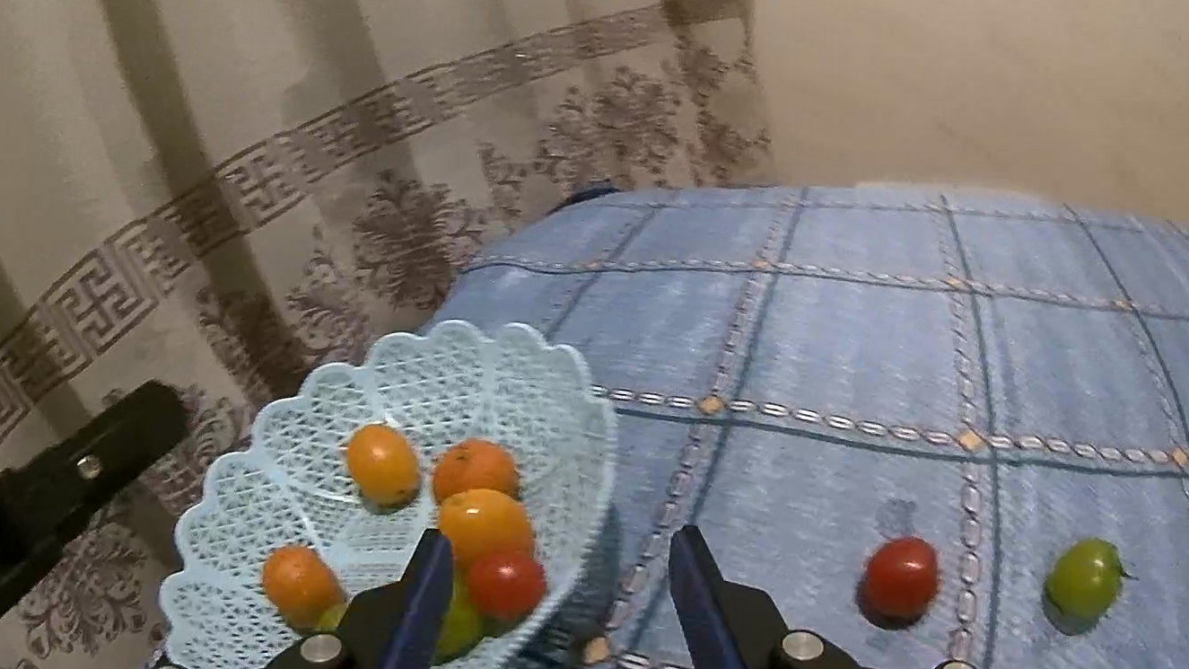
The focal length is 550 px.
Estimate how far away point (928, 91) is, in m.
0.707
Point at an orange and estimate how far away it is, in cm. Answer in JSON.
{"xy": [477, 461], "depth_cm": 23.1}
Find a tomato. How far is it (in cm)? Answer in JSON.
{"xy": [508, 583], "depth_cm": 18.0}
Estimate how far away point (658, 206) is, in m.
0.466
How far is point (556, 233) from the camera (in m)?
0.467
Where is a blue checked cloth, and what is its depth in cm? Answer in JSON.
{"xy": [826, 372], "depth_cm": 25.0}
